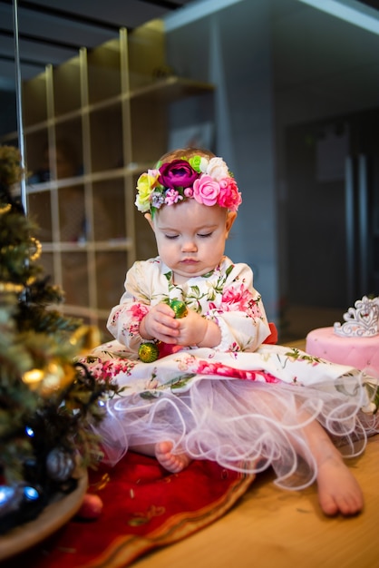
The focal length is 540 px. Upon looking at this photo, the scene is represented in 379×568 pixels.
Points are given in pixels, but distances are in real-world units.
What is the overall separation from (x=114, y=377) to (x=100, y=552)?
0.40 meters

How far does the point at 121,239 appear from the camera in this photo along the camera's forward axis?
378 centimetres

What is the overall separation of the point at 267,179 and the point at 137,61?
1308mm

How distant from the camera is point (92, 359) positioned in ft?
3.82

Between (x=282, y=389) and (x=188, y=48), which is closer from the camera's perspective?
(x=282, y=389)

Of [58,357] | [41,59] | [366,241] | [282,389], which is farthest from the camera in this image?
[366,241]

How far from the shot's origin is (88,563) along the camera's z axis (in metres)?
0.68

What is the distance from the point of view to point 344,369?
100 centimetres

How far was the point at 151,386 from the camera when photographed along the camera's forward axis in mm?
1021

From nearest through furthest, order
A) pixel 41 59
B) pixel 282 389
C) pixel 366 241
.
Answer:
pixel 282 389
pixel 41 59
pixel 366 241

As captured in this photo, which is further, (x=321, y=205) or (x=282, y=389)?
(x=321, y=205)

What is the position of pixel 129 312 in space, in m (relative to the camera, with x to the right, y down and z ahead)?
(-0.13, 0.06, 1.17)

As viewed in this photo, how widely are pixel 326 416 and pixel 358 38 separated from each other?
8.78ft

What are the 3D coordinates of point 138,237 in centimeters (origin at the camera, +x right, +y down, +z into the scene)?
(-33, -30, 350)

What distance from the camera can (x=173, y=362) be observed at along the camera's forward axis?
1.03 m

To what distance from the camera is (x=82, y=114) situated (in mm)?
3904

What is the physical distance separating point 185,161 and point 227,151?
2608mm

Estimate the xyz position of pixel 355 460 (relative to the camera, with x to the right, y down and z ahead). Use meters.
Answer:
(0.33, 0.34, 1.05)

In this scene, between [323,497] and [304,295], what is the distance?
9.83 feet

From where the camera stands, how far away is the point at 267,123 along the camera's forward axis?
355 cm

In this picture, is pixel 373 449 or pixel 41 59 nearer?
pixel 373 449

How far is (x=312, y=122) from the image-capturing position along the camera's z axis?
362 cm

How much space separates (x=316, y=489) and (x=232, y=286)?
46 centimetres
